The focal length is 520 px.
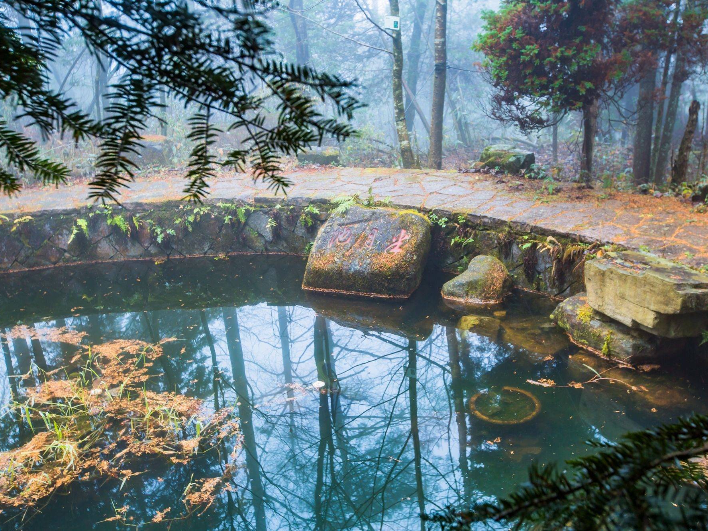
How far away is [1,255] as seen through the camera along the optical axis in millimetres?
7624

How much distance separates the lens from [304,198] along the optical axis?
7541 millimetres

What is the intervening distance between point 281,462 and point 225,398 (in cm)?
101

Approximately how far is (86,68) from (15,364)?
1506 cm

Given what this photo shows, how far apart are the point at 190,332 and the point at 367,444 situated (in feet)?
9.17

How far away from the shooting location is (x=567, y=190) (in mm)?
6916

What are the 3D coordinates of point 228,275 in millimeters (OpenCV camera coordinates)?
(-1735, 144, 7219)

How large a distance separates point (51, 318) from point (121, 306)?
29.5 inches

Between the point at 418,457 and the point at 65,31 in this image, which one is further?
the point at 418,457

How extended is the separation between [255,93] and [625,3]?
23.1 ft

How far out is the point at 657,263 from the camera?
4.28 meters

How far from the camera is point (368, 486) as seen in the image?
322 cm

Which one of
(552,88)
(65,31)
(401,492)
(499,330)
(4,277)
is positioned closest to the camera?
(65,31)

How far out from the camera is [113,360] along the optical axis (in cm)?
495

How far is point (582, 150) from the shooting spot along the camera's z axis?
23.2 feet

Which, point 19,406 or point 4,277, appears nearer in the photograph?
point 19,406

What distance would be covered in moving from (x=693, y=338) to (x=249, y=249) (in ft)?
19.3

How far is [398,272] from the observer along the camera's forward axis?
590cm

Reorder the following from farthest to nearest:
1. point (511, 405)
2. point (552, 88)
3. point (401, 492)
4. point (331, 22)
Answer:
point (331, 22) → point (552, 88) → point (511, 405) → point (401, 492)

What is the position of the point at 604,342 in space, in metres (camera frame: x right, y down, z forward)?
(2.17, 0.67, 4.43)

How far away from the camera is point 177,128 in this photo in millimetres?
13340

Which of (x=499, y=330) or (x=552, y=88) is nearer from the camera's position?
(x=499, y=330)

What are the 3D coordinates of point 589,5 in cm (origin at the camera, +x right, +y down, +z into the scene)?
(277, -305, 600)
